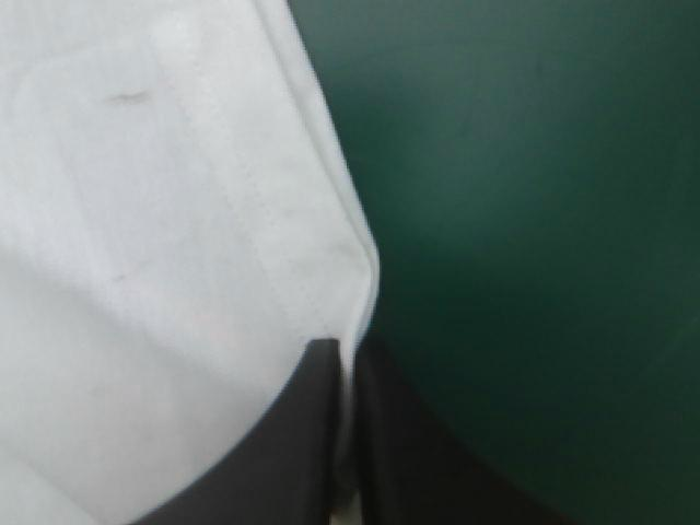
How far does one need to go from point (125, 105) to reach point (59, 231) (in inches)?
1.17

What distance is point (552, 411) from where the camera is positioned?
4.71 inches

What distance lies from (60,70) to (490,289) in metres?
0.097

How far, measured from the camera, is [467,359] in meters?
0.116

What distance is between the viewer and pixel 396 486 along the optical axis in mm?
66

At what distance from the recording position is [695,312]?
0.375ft

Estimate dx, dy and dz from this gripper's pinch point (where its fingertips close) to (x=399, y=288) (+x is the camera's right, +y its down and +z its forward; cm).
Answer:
(1.0, -2.1, -0.8)

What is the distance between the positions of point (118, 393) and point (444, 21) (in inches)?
4.01

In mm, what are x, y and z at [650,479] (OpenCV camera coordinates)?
(70, 56, 125)

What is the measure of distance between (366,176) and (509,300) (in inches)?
1.56

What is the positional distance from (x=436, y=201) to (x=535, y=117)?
24mm

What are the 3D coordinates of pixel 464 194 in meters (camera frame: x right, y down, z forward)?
(0.024, -0.008, 0.107)

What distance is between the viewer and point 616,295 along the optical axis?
11.3 centimetres

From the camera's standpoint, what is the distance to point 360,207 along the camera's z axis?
10.8cm

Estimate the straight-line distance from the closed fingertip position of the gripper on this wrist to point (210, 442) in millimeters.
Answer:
35

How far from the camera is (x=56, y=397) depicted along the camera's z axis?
0.391ft

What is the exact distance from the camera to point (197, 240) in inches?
4.45

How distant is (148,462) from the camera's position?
122 millimetres

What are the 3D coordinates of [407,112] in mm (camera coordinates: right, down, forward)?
(12, -24, 103)

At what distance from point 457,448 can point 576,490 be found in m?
0.068

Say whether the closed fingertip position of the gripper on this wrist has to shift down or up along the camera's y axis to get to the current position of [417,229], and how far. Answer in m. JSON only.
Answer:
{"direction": "up", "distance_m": 0.033}

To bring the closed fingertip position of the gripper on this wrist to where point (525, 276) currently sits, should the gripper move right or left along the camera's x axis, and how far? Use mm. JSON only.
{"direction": "right", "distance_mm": 35}
